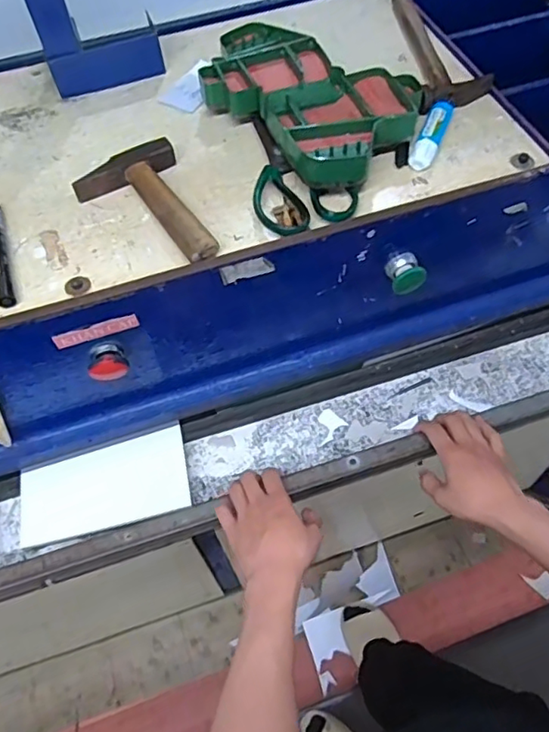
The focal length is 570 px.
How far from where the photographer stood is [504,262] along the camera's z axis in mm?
707

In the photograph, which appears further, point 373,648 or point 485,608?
point 485,608

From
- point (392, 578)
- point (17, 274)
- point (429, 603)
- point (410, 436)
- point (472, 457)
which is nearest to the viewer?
point (17, 274)

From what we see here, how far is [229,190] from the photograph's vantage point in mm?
605

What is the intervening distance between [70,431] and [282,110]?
432 mm

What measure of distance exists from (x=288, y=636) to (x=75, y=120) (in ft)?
1.999

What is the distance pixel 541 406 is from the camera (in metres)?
0.705

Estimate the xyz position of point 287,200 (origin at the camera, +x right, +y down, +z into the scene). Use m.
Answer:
(0.013, -0.168, 0.585)

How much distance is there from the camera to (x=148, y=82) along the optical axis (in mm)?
706

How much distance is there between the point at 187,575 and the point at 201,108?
4.118 ft

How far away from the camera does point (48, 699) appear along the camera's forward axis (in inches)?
56.77

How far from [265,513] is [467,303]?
1.188ft

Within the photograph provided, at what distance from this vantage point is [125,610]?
4.973ft

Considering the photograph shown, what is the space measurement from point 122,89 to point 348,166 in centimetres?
33.0

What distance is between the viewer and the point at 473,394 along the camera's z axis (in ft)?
2.469

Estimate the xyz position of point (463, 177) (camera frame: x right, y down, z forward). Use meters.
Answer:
(0.194, -0.193, 0.588)

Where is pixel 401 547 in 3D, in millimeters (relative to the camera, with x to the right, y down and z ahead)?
(351, 504, 1593)

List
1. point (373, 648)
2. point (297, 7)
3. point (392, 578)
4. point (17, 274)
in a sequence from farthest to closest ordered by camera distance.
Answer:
1. point (392, 578)
2. point (373, 648)
3. point (297, 7)
4. point (17, 274)

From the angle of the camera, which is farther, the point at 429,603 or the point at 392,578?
the point at 392,578

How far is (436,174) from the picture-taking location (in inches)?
23.35

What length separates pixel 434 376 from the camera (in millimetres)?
771

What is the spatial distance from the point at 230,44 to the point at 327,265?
316mm

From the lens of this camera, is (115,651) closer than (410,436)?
No
